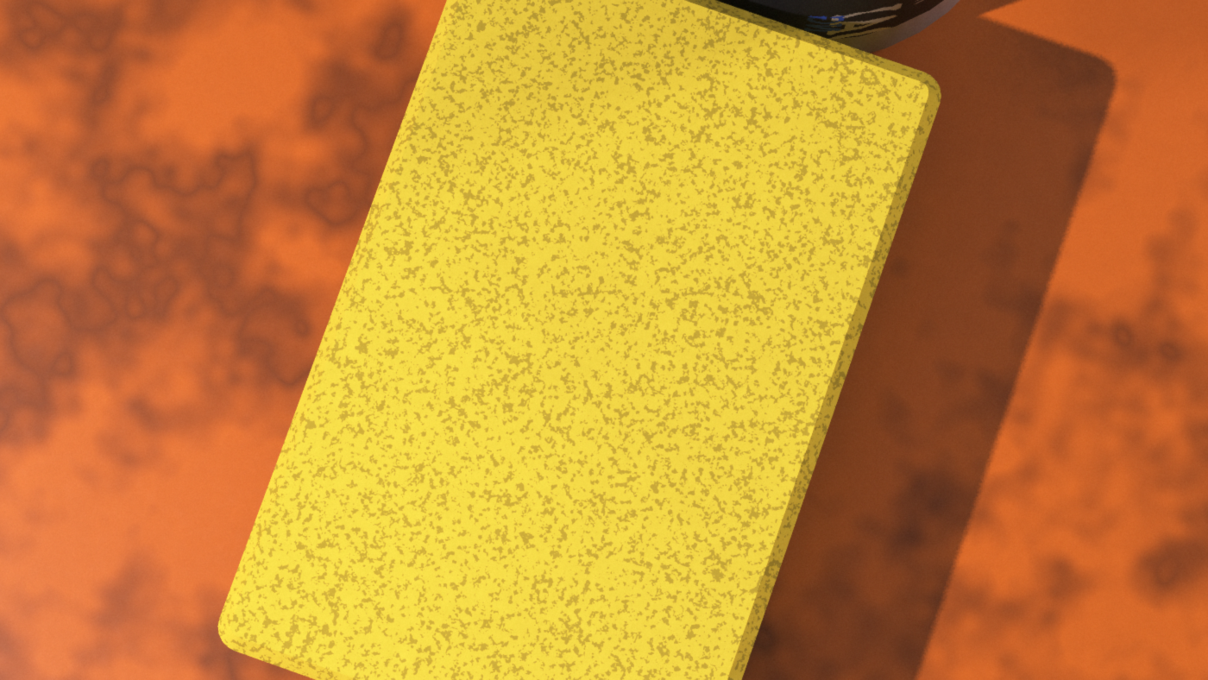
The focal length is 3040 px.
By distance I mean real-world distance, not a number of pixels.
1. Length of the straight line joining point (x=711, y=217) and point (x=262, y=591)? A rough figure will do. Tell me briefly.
Best guess: 8 centimeters.
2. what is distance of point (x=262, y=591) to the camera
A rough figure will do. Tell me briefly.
Close to 43 centimeters.
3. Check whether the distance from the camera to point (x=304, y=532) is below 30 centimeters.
no
